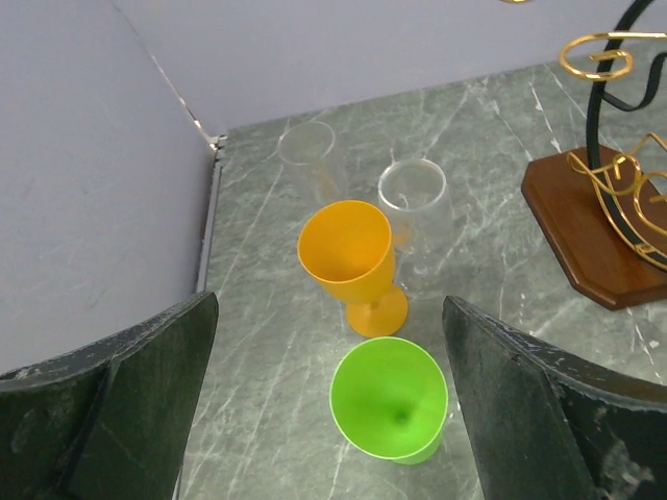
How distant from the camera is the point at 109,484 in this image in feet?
0.267

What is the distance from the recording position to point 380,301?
49.1 centimetres

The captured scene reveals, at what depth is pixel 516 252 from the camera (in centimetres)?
49.2

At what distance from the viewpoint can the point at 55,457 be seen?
0.065 metres

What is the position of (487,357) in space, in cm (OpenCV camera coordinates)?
(4.0, 2.7, 10.5)

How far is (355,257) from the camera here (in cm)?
42.7

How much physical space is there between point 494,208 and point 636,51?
13.86 inches

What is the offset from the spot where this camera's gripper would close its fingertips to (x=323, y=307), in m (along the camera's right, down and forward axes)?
(-0.012, 0.050, 0.364)

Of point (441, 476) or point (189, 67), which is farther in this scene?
point (189, 67)

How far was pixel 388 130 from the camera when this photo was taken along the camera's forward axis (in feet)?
2.091

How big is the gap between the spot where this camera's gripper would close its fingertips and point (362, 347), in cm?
16.9

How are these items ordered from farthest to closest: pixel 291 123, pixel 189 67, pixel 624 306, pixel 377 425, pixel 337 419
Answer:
1. pixel 291 123
2. pixel 189 67
3. pixel 624 306
4. pixel 377 425
5. pixel 337 419

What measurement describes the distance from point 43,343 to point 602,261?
563 mm

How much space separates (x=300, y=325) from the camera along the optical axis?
1.667ft

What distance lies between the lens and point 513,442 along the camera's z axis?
0.293 ft

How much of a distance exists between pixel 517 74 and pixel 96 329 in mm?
677

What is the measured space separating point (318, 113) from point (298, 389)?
1.490ft

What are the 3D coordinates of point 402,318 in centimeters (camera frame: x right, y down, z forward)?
(8.2, 7.7, 47.9)

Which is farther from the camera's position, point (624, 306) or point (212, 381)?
point (212, 381)

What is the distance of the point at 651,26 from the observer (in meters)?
0.592

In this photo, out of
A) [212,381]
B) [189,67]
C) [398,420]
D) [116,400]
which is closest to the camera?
[116,400]

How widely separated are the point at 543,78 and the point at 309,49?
360 mm

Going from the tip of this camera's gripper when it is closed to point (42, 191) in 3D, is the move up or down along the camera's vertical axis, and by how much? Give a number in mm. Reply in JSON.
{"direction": "up", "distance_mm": 76}

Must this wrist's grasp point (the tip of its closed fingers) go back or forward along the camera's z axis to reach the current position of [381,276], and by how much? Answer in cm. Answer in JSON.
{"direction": "forward", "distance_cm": 20.9}

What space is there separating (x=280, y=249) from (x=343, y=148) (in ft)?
0.639

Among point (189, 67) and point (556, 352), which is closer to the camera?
point (556, 352)

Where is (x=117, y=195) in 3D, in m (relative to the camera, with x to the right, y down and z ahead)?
(-0.252, -0.067, 0.474)
